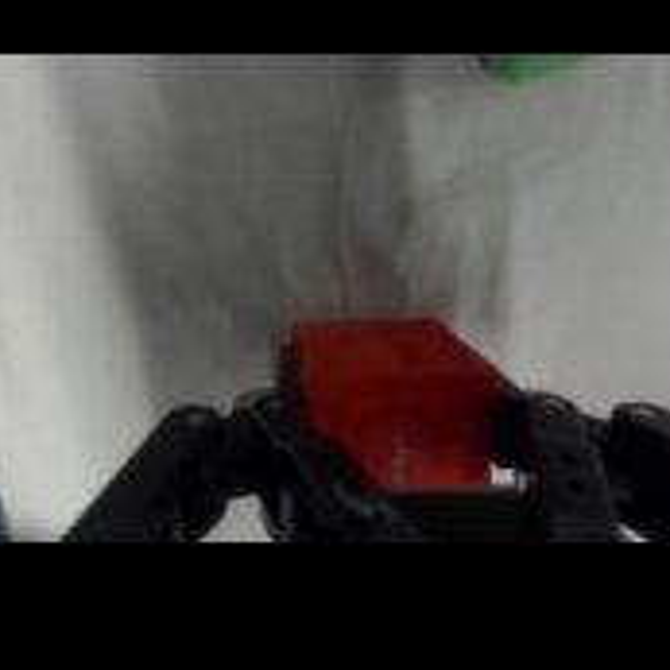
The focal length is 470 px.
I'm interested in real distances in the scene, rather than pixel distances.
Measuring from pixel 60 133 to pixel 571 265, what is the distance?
7.47 inches

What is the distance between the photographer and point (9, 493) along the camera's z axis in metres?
0.184

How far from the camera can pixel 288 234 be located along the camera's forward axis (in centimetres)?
16.6

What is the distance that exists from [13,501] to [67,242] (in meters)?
0.111

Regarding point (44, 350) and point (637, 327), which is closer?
point (44, 350)

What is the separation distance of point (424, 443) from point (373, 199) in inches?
3.40

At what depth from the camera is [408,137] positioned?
16.1cm

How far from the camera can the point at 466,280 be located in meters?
0.182

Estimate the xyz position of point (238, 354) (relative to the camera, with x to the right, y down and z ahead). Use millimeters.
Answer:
(-37, 7, 178)

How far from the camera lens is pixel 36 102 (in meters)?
0.140

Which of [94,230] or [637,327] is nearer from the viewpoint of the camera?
[94,230]

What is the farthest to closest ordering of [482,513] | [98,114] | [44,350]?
[44,350] → [98,114] → [482,513]

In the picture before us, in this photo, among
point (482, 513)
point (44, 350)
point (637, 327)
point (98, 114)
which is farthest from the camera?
point (637, 327)

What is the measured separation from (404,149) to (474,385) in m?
0.086

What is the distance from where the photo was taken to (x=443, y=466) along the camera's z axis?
133 mm

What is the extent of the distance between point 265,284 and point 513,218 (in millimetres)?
95

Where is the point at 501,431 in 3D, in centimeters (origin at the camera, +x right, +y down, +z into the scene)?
(4.5, 2.6, 13.2)

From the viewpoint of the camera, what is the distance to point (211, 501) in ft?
0.349

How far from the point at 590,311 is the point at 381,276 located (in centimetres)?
8.7

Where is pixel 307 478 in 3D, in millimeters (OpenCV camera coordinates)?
(-5, 26, 86)

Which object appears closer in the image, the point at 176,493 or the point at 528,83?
the point at 176,493

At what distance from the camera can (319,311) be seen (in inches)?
6.98

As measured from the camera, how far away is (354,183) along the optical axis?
163 mm
